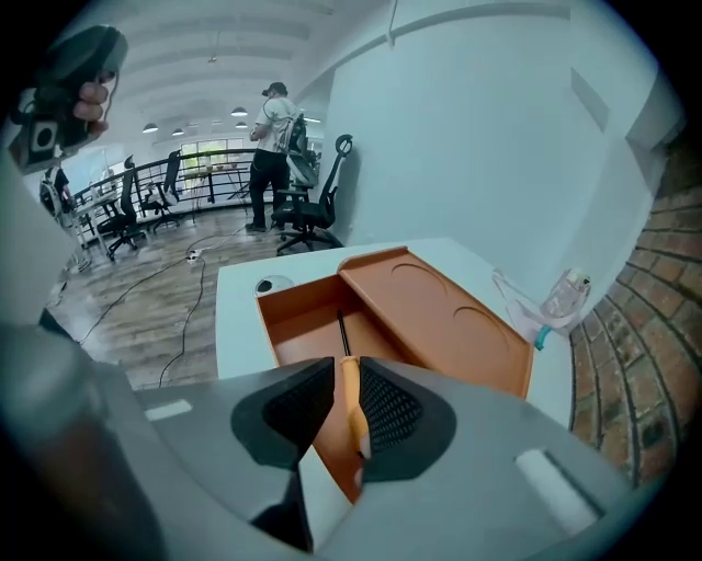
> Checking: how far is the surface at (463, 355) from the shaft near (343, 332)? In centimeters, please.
14.2 centimeters
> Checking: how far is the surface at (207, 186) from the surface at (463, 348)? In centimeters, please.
377.6 centimeters
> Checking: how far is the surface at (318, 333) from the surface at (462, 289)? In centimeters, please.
21.1 centimeters
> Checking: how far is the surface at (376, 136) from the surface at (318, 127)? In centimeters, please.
375.9 centimeters
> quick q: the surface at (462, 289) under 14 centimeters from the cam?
nope
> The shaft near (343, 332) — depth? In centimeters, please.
21.0 centimeters
